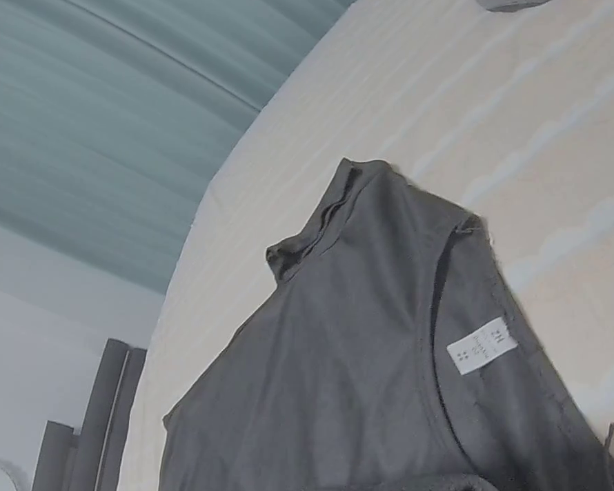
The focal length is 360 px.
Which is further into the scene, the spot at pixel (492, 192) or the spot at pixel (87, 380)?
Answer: spot at pixel (87, 380)
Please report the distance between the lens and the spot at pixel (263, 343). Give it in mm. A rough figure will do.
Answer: 380
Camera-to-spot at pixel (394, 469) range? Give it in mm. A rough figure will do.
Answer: 167
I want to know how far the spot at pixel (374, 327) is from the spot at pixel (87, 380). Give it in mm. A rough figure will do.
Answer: 2473
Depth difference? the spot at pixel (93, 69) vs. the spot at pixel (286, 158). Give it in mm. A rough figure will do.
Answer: 849
